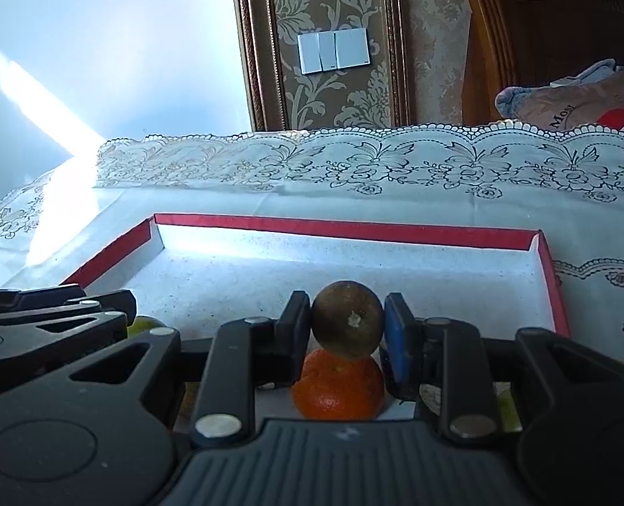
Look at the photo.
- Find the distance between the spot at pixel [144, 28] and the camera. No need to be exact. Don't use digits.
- seventy-eight centimetres
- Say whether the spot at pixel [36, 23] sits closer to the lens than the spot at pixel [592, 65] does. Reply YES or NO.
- YES
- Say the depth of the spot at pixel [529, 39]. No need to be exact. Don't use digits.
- one hundred four centimetres
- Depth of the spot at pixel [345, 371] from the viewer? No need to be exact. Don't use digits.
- nineteen centimetres
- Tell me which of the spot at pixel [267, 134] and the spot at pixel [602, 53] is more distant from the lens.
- the spot at pixel [602, 53]
